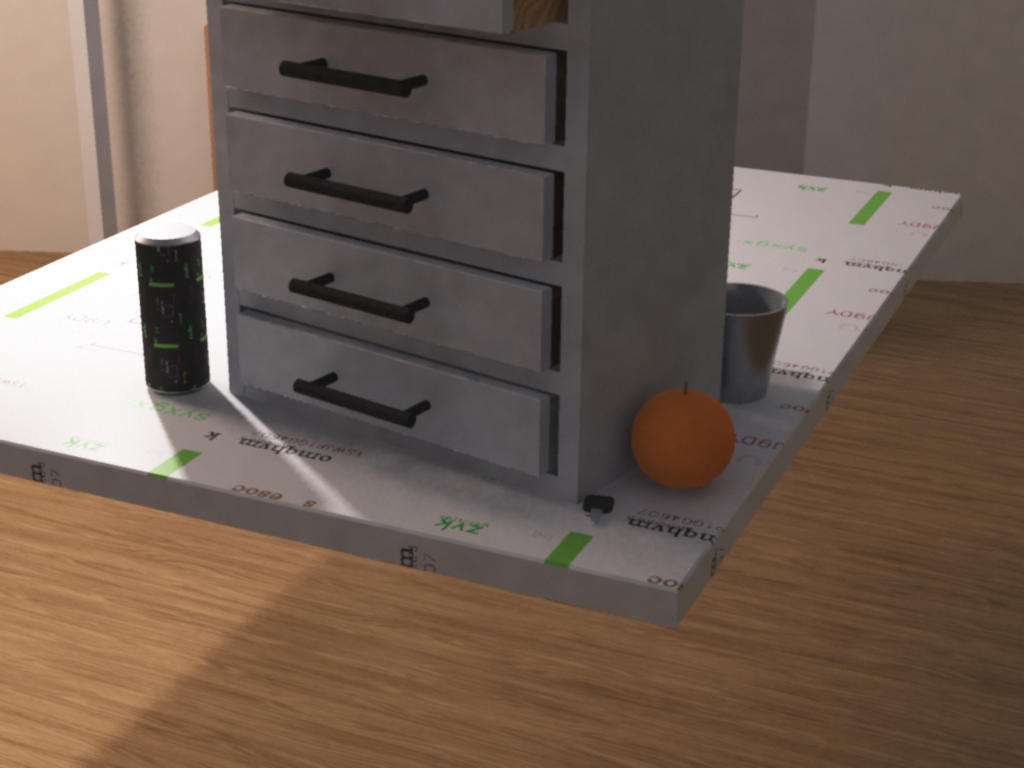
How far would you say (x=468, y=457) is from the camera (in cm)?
123.0

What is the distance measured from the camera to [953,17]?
343.6 cm

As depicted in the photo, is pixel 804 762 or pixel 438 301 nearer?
pixel 438 301

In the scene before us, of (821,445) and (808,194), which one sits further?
(821,445)

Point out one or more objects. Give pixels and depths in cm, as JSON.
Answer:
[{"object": "key", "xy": [597, 507], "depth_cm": 116.9}]

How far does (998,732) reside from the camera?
204.9 centimetres

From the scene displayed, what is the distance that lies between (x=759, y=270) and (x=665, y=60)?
56.4 cm

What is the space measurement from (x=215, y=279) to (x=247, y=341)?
1.084ft

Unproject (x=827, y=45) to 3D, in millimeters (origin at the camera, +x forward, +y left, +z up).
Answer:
(3477, -660, 709)

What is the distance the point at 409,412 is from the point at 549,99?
0.849 feet

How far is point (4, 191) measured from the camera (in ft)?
12.246

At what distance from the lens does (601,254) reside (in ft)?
3.701

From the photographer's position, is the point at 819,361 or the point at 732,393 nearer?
the point at 732,393

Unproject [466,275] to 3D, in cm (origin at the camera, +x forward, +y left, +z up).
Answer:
(116.1, 3.2, 7.6)

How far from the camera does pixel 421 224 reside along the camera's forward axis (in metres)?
1.171

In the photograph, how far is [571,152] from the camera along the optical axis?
109.0 centimetres

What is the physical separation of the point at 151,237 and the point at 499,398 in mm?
330

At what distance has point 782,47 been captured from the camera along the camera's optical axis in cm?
348.5
